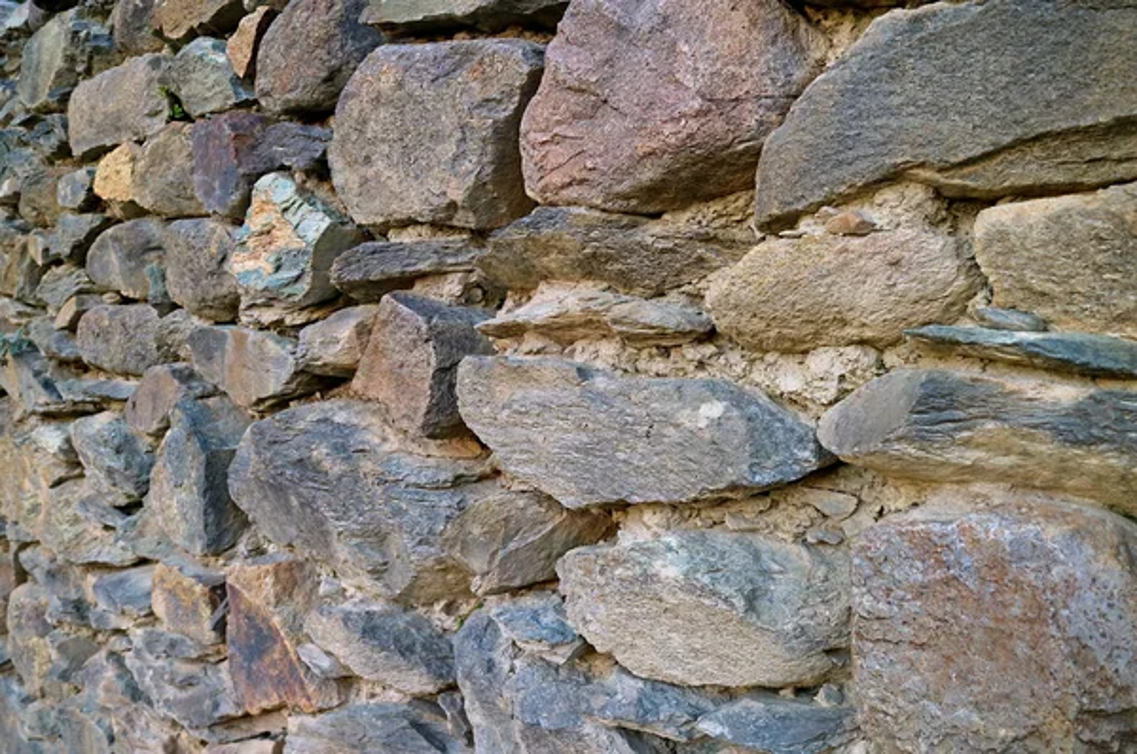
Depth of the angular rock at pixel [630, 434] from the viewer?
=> 1.45 meters.
